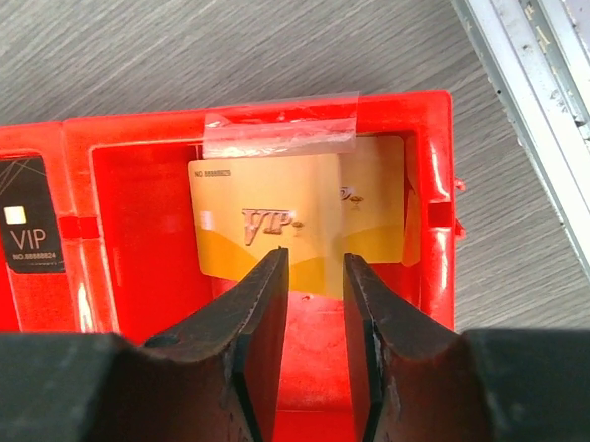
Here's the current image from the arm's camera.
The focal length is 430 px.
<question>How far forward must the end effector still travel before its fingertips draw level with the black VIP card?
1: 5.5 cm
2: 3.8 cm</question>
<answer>1</answer>
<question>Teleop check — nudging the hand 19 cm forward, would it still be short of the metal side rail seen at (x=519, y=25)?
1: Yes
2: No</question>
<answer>2</answer>
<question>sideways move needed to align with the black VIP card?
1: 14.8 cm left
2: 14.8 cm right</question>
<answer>1</answer>
